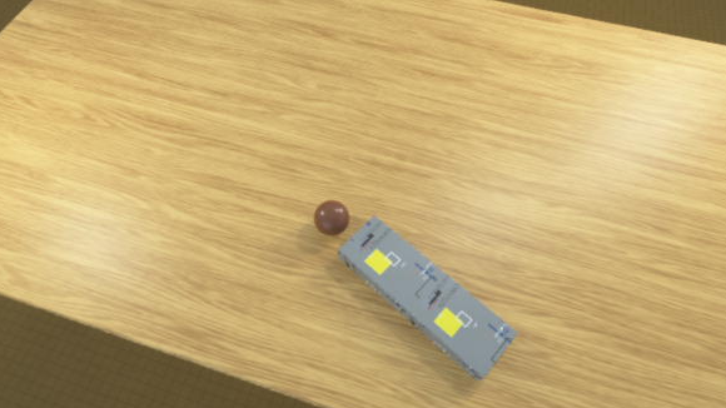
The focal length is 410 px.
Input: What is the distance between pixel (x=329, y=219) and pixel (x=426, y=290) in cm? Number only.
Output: 13.2
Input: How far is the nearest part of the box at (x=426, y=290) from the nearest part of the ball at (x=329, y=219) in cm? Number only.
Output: 1.3
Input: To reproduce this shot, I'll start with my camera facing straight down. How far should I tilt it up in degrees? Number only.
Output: 30
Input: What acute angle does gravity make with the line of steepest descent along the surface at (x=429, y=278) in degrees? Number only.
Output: 90
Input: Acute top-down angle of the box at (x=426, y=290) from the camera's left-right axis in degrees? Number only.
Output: 42
